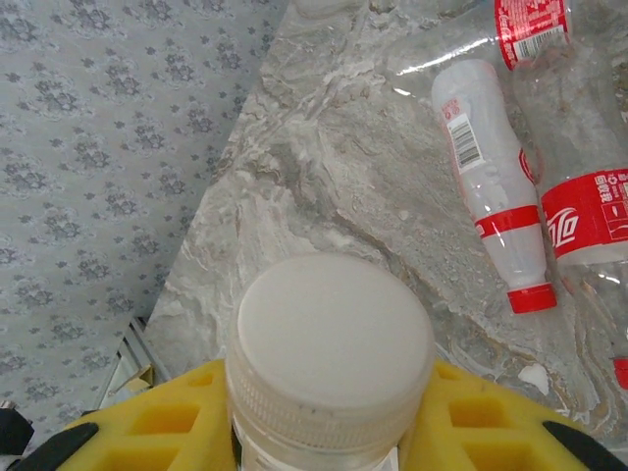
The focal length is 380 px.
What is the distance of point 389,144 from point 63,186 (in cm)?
46.0

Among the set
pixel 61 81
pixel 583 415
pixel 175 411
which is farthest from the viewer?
pixel 61 81

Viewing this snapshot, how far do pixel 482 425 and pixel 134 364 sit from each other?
27.59 inches

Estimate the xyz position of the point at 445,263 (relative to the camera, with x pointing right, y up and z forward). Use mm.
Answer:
(118, -25, 346)

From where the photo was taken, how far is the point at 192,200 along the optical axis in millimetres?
685

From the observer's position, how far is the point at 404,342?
0.069 metres

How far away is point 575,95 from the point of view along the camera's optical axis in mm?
308

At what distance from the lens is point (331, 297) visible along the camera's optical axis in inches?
3.00

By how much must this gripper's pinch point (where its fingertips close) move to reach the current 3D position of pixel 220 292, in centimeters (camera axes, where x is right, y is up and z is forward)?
(-13.6, -4.6, 45.2)

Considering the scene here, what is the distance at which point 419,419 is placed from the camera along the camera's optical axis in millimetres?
66

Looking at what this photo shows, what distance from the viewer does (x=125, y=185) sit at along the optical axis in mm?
598

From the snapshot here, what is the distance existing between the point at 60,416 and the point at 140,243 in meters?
0.347

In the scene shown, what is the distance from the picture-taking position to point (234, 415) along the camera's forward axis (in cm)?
6.9

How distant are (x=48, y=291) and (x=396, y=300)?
66.5cm

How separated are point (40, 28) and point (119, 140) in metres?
0.158

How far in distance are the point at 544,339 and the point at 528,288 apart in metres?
0.045

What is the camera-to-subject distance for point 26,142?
0.496 meters

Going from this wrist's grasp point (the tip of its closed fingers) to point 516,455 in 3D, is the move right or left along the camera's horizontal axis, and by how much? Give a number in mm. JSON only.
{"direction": "right", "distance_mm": 29}

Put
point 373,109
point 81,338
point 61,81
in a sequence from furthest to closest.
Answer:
1. point 81,338
2. point 61,81
3. point 373,109

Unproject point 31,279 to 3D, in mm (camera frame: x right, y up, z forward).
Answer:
(-419, -64, 561)

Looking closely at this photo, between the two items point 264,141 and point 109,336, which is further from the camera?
point 109,336

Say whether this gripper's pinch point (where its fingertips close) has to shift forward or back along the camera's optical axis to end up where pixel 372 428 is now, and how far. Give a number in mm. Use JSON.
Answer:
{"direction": "back", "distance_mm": 32}

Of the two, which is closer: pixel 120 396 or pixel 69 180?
pixel 69 180

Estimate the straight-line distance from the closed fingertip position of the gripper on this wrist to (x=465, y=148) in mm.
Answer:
259

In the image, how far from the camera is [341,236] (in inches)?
16.90

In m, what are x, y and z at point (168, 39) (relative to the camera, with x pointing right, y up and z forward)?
(-0.217, 0.289, 0.559)

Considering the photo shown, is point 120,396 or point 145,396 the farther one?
point 120,396
